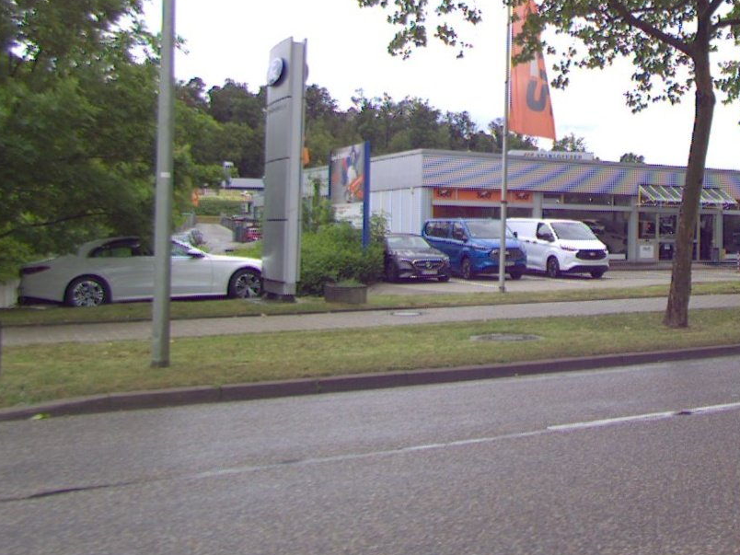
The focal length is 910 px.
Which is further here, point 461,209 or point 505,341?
point 461,209

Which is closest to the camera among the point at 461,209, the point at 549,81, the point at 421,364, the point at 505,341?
the point at 421,364

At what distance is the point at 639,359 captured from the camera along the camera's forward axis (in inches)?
436

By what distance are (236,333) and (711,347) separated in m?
6.45

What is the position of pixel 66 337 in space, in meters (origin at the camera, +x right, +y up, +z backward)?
(-3.75, -0.70, -12.59)

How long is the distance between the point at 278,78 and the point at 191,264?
442cm

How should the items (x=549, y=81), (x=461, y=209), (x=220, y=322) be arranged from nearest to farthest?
1. (x=220, y=322)
2. (x=549, y=81)
3. (x=461, y=209)

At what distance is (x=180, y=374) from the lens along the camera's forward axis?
9784mm

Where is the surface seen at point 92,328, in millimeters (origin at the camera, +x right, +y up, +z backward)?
(-3775, -648, -13776)

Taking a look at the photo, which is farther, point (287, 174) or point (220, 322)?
point (287, 174)

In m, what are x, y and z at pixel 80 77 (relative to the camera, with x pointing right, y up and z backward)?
(-4.30, 2.95, -14.75)

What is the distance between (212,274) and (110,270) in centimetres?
187

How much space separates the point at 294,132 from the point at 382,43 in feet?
7.46

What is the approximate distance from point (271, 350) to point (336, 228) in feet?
58.5

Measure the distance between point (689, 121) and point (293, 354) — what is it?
7.49m

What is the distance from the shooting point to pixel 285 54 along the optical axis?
16.7 meters

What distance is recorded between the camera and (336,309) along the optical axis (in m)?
15.7

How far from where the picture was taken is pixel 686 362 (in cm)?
1071

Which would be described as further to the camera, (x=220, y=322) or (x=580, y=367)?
(x=220, y=322)

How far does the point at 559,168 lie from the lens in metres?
36.3

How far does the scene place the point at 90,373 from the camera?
31.9 feet

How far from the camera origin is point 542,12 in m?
14.8

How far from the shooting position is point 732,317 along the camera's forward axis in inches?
565
